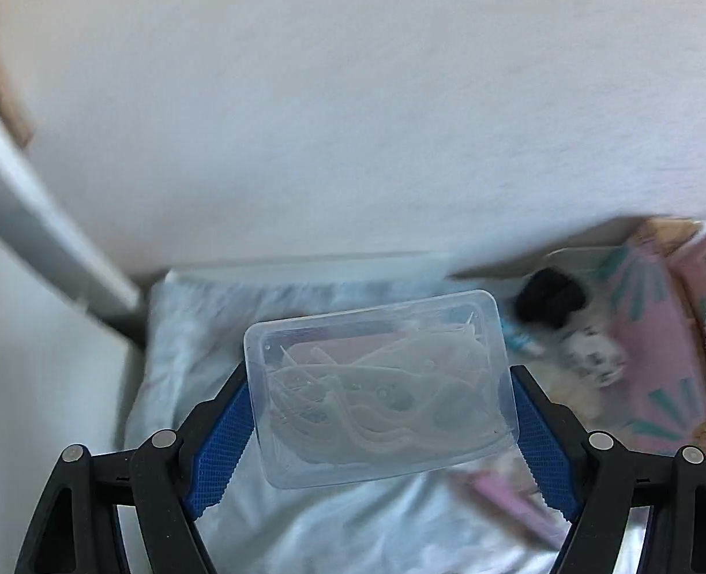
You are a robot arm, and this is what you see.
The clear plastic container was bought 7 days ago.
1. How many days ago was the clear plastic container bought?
7 days ago
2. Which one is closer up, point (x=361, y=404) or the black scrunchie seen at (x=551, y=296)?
Should be point (x=361, y=404).
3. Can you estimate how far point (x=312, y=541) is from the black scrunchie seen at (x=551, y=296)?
That's roughly 31.6 centimeters.
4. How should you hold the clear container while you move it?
Gently, without squeezing too hard.
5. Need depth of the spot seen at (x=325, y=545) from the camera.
Roughly 22.5 centimeters.
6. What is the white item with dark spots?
It looks like a white scrunchie with dark dots.
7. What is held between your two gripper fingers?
It is a clear plastic container with whitish, translucent items inside.
